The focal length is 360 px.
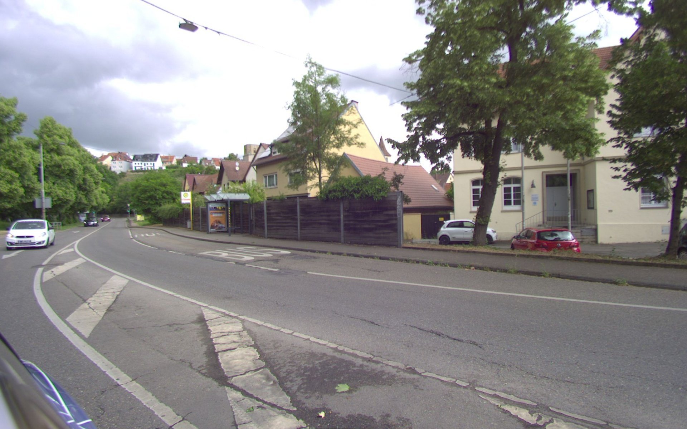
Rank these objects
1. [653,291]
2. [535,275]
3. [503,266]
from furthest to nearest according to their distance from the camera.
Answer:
[503,266], [535,275], [653,291]

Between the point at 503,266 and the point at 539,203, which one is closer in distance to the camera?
the point at 503,266

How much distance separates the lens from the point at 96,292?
7278mm

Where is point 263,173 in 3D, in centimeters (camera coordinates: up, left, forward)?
(419, 795, 3831)

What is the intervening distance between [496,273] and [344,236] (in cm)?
768

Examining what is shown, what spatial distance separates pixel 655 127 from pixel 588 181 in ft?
46.7

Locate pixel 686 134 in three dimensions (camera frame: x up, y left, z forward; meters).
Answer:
(1.91, -8.70, 8.92)

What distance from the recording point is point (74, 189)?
174 ft

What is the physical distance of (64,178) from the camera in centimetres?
4979

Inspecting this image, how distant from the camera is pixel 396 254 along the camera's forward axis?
11.7 metres

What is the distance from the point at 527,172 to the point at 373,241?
47.9 ft

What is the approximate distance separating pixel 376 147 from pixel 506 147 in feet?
86.4

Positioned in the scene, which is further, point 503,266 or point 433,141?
point 433,141

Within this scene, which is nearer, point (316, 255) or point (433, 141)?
point (316, 255)

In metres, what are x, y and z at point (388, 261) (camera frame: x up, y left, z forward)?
(-1.44, -1.52, 10.87)

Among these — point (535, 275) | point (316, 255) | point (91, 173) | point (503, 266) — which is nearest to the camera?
point (535, 275)

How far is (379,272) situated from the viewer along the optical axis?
9158 mm

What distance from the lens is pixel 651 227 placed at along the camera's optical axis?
18.7 m

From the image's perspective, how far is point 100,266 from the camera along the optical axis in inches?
449

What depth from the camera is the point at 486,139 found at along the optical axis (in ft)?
46.9

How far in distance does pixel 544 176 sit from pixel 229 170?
46.7 m

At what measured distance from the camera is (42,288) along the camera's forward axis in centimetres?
784

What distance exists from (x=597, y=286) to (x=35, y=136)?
6496cm
